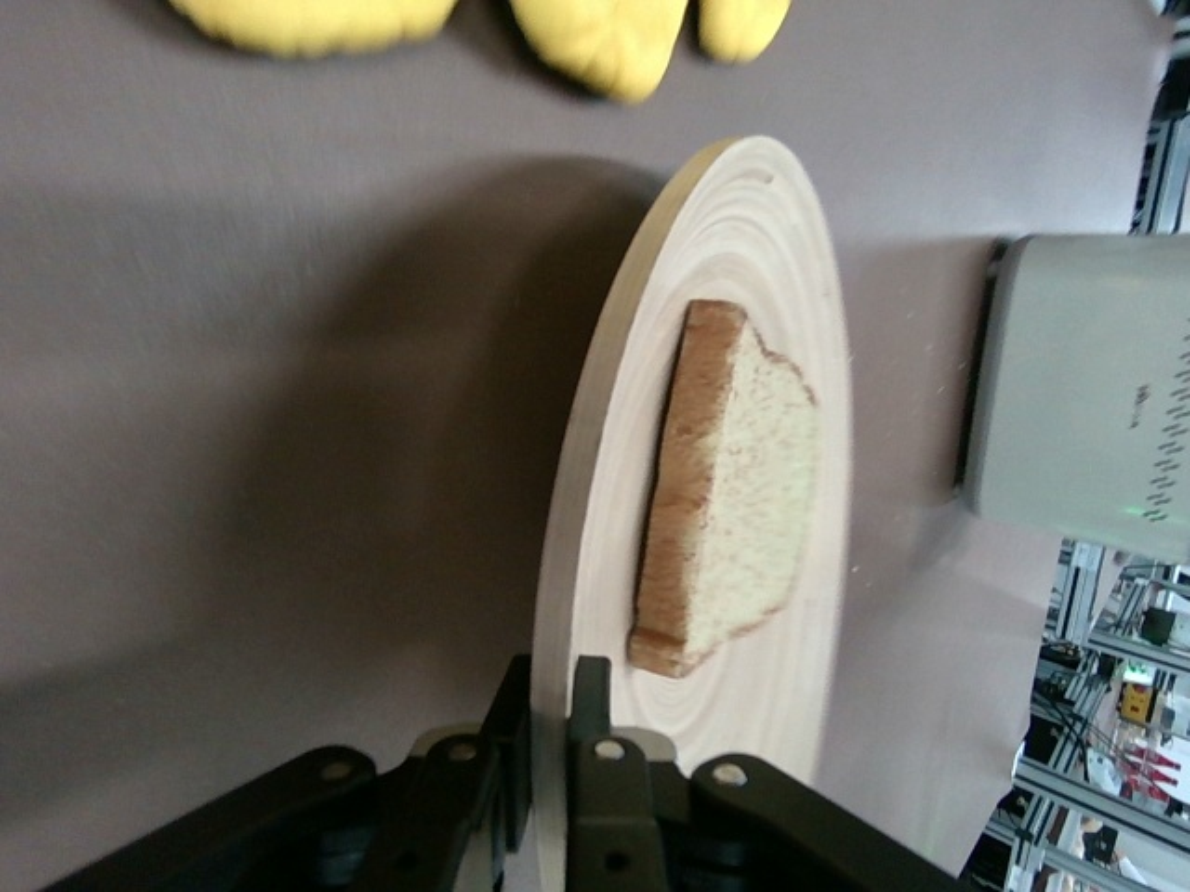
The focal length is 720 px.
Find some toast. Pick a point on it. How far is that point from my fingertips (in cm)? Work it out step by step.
Where the fingertips would meet: at (555, 726), depth ≈ 16.4 cm
Toast: at (735, 491), depth ≈ 23.8 cm
Ahead = object depth - fingertip depth = 23.8 - 16.4 = 7.4 cm
Right of the fingertips ≈ 5.5 cm
Down from the fingertips ≈ -5.0 cm
Distance = √(ahead² + right² + down²) = √(7.4² + 5.5² + (-5.0)²) = 10.5 cm
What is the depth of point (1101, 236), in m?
0.559
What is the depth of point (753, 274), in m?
0.255
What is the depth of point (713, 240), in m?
0.225
